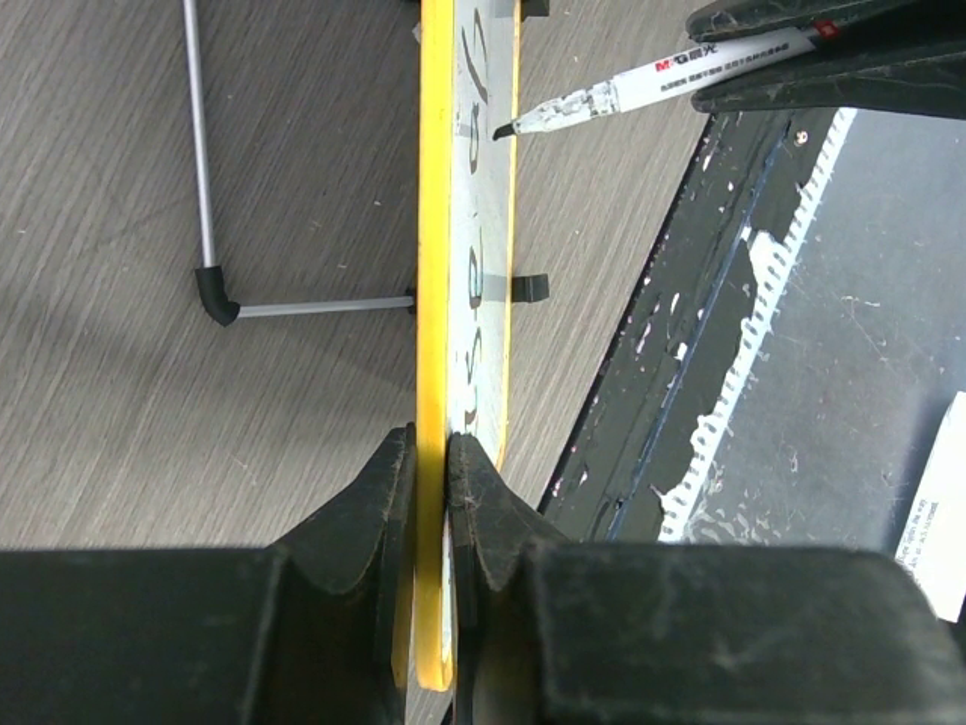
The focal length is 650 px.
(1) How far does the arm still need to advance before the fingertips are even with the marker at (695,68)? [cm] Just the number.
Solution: 8.0
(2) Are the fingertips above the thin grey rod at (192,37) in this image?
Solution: no
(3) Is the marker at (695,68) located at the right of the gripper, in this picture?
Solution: yes
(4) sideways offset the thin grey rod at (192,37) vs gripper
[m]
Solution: left by 0.096
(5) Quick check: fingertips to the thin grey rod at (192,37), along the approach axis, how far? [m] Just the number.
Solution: 0.184
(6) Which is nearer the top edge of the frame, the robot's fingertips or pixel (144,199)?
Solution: pixel (144,199)
